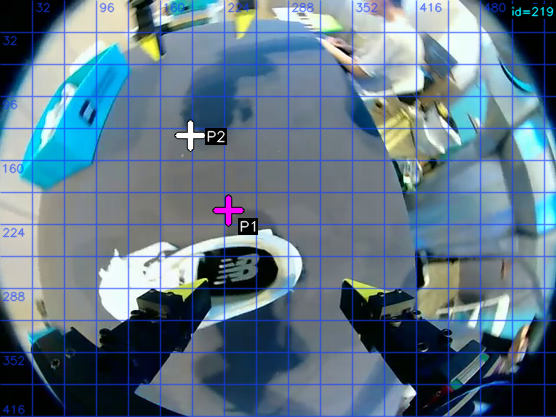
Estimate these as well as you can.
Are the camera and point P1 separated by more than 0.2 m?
yes
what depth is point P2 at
0.276 m
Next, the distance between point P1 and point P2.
0.157 m
